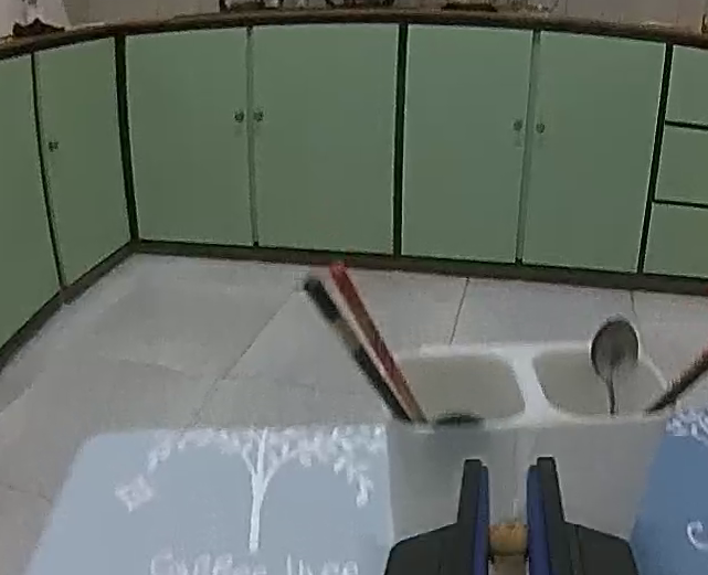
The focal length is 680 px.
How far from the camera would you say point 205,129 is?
6.797ft

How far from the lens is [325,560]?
15.43 inches

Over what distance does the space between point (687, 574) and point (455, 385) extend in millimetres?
188

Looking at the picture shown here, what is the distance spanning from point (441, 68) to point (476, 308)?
26.60 inches

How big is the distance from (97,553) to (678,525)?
15.05 inches

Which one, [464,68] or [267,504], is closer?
[267,504]

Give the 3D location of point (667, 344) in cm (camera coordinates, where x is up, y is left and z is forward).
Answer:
(-14.9, -80.3, 160.9)

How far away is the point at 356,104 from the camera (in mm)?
1914

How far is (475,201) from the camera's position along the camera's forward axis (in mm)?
1938

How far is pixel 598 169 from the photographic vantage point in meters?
1.797

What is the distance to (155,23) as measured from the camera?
1.980 m

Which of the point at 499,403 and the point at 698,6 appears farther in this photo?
the point at 698,6

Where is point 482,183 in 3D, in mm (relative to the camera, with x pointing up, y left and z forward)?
(300, -363, 1908)

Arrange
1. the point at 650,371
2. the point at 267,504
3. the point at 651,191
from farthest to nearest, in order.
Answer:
the point at 651,191, the point at 267,504, the point at 650,371

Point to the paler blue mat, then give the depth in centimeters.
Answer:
[241, 567], 38.6 centimeters

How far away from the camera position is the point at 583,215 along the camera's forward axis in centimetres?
186.5

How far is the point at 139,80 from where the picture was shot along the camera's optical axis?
206.2cm

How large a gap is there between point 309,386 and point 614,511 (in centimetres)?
121.1
